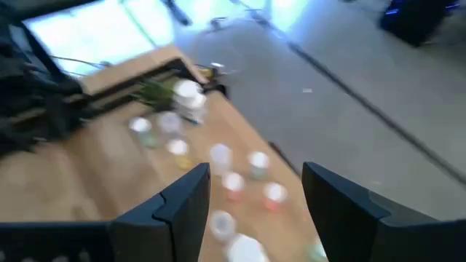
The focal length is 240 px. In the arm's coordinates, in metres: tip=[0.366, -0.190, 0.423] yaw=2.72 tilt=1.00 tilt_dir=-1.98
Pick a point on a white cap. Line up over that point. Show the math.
White cap: pixel (258, 157)
Spot straight below the gripper: (248, 251)
Error right in the picture ≈ 0.018 m
Error up in the picture ≈ 0.135 m
Picture right, in the arm's axes = (cos(yaw), sin(yaw)) = (cos(2.72), sin(2.72)) = (-0.912, 0.409)
Picture up, in the arm's axes = (-sin(yaw), cos(yaw)) = (-0.409, -0.912)
Move = error right × picture right + error up × picture up = 0.018 × (-0.912, 0.409) + 0.135 × (-0.409, -0.912) = (-0.072, -0.116) m
New position = tip + move = (0.366, -0.190) + (-0.072, -0.116) = (0.294, -0.306) m
Length of the move = √((-0.072)² + (-0.116)²) = 0.137 m
Lined up already (within 0.02 m)? 0.137 ≥ 0.02, so no
